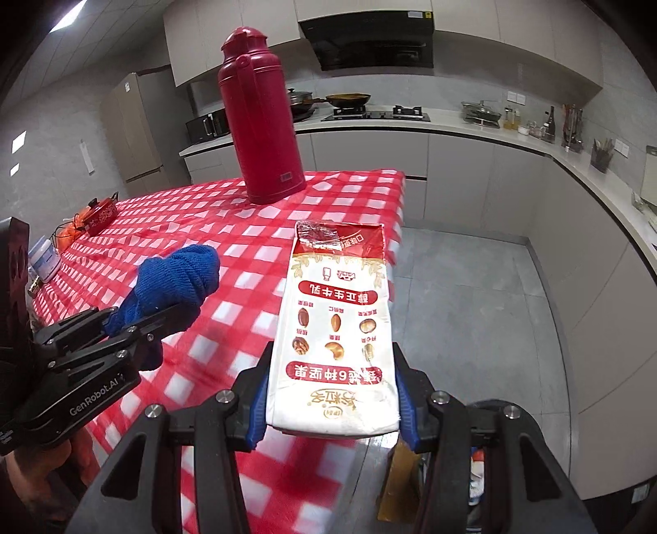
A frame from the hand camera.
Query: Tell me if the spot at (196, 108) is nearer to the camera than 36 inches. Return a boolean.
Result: false
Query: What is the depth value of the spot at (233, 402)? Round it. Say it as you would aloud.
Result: three inches
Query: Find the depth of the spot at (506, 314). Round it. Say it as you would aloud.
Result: forty-six inches
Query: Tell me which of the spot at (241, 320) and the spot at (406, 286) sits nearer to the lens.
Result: the spot at (241, 320)
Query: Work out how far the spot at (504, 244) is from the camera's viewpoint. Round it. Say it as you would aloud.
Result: sixty-two inches
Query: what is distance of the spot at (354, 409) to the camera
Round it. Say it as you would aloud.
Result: three inches
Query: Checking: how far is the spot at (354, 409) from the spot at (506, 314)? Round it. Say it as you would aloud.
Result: fifty-eight inches
